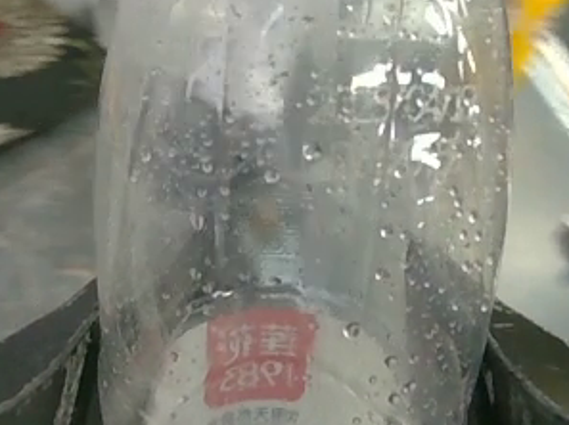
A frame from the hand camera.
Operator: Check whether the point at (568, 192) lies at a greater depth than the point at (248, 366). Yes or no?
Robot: yes
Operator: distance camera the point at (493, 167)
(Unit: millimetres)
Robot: 88mm
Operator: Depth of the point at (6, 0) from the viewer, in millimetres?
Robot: 721mm
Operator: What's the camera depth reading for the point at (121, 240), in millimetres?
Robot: 89mm
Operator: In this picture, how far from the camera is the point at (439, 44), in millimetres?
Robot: 79mm
